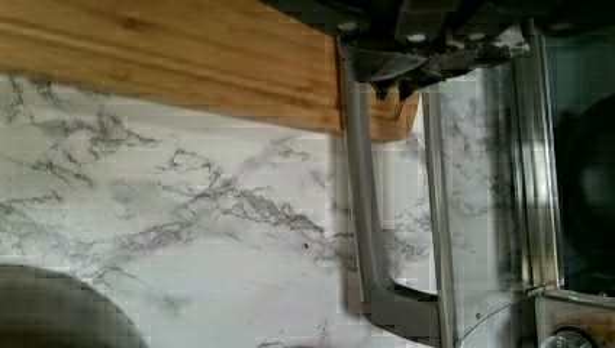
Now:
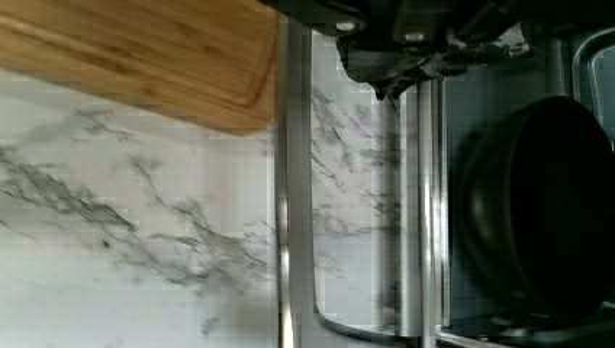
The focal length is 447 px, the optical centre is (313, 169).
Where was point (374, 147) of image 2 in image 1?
[486, 134]
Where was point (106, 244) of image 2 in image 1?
[306, 246]
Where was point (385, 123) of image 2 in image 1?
[491, 112]
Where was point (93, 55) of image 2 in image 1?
[288, 96]
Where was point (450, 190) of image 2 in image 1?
[561, 169]
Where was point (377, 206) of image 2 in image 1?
[492, 187]
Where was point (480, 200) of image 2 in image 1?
[594, 177]
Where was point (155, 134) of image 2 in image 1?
[327, 150]
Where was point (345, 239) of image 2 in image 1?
[473, 220]
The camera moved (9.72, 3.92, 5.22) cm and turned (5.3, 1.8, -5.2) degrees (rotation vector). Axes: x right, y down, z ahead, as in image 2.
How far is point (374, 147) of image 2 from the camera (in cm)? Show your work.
Same point in image 1: (486, 134)
Lens distortion: small
Corrected for the turn = (486, 134) rotated by (-5.3, -1.8, 5.2) degrees = (470, 191)
Parallax in x = 470 - 374 = 96 px
Pixels from centre = 470 - 313 = 157 px
Depth = (focal length · move right - pixels from centre · move ahead) / parallax = (447 · 9.72 - 157 · 5.22) / 96 = (4344.84 - 819.54) / 96 = 3525.3 / 96 = 36.7 cm
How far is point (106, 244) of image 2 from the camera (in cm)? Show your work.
Same point in image 1: (306, 246)
Lens distortion: small
Corrected for the turn = (306, 246) rotated by (-5.3, -1.8, 5.2) degrees = (283, 288)
Parallax in x = 283 - 106 = 177 px
Pixels from centre = 283 - 313 = -30 px
Depth = (focal length · move right - pixels from centre · move ahead) / parallax = (447 · 9.72 - (-30) · 5.22) / 177 = (4344.84 - (-156.6)) / 177 = 4501.44 / 177 = 25.4 cm
